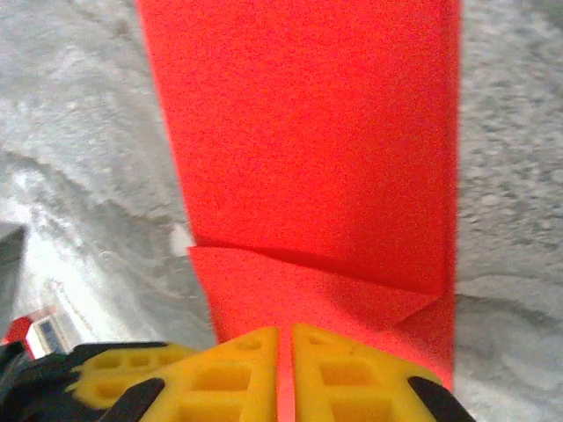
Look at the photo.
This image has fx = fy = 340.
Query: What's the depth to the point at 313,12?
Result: 3.3 in
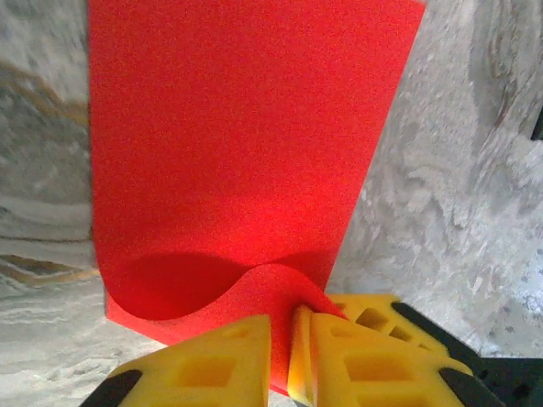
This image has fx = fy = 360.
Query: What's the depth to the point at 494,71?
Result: 7.4 in
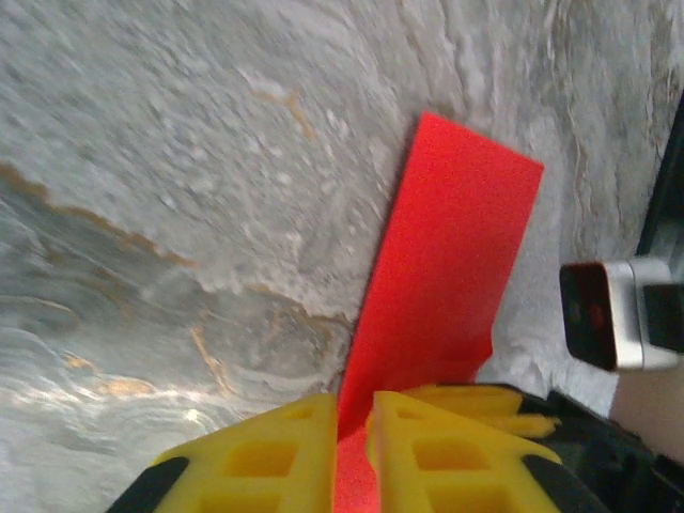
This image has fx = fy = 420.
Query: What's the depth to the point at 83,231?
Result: 3.6 in
